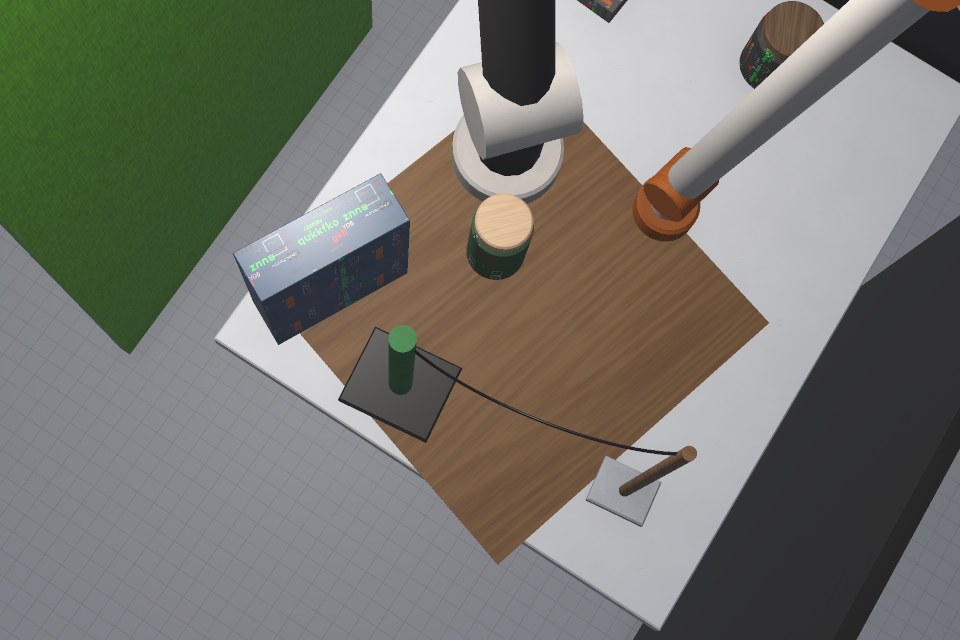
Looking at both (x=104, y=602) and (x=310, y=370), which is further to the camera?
(x=104, y=602)

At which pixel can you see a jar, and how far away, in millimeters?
[499, 236], 1323 millimeters

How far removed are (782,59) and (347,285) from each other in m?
0.554

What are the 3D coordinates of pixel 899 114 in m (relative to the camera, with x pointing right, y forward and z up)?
(0.504, 1.521, 0.247)

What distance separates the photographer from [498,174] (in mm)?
1429

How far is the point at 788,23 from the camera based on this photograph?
142.5cm

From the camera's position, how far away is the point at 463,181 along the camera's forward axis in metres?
1.441

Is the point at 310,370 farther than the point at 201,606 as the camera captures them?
No

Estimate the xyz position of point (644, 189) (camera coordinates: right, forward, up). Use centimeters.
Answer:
(18.0, 138.1, 14.2)

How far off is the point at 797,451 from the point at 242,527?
3.142 feet

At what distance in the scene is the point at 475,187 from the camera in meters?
1.427

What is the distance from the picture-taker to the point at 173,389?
7.390 feet

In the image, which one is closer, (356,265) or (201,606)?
(356,265)

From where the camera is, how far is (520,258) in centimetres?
137.6

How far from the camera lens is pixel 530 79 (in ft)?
4.078

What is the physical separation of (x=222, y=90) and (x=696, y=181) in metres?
0.901

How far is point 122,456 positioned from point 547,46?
1.314 meters

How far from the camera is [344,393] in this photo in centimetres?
137.8
